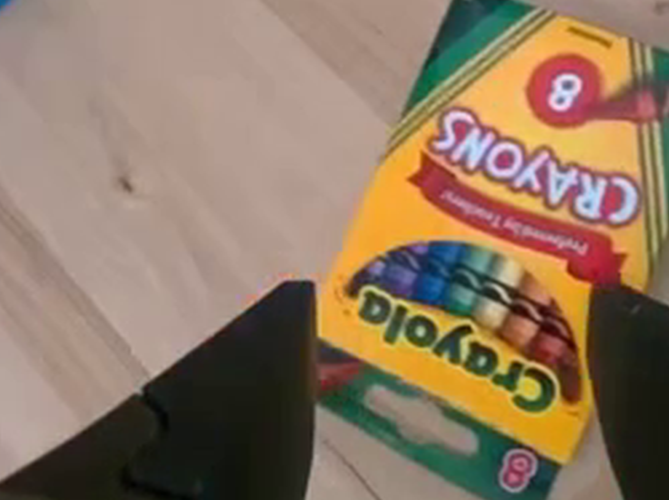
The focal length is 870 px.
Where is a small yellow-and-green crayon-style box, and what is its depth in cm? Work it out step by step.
Location: (549, 137)
Opposite edges: (409, 455), (594, 29)
Span in the image = sqrt((594 - 409)^2 + (455 - 29)^2) = 464 px
Real span ≈ 11.3 cm
Depth = focal length * real span / span in the image = 870 * 11.3 / 464 = 21.2 cm
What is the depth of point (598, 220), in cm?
20.0
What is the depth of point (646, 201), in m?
0.199
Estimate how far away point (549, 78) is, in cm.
20.9
